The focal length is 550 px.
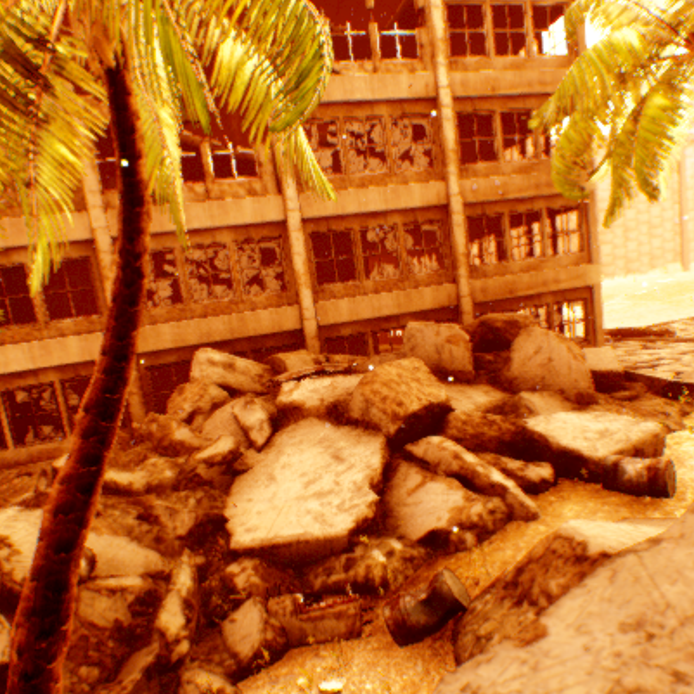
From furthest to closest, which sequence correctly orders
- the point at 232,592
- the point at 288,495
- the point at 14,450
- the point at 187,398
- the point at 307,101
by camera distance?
the point at 14,450, the point at 187,398, the point at 288,495, the point at 232,592, the point at 307,101

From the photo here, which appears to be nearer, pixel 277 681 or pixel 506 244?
pixel 277 681

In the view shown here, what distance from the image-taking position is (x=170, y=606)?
20.7 ft

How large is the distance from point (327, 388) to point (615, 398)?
264 inches

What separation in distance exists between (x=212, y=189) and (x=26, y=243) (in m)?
4.79

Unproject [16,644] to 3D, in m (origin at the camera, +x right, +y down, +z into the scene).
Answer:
(-2.07, 1.87, 3.26)

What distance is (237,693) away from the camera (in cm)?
562

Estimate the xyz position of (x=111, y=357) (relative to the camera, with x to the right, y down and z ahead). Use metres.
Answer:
(-1.70, 0.09, 3.99)

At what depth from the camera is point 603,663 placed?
2.48 meters

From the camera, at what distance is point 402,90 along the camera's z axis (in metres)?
16.7

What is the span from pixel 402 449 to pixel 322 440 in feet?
5.00

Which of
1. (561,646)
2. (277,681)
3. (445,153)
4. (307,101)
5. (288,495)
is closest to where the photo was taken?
(561,646)

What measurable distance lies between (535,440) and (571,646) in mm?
7011

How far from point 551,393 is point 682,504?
4594 mm

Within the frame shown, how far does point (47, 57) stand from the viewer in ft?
17.6

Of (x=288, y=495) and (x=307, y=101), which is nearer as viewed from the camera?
(x=307, y=101)

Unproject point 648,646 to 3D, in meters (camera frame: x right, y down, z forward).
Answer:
(1.41, 1.41, 2.47)

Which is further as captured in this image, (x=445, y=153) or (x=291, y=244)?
(x=445, y=153)

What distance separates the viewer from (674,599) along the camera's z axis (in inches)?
105

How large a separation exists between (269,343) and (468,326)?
5.54 m

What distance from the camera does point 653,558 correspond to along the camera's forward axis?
2971 millimetres

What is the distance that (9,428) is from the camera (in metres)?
13.9

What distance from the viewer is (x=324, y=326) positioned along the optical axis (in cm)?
1632
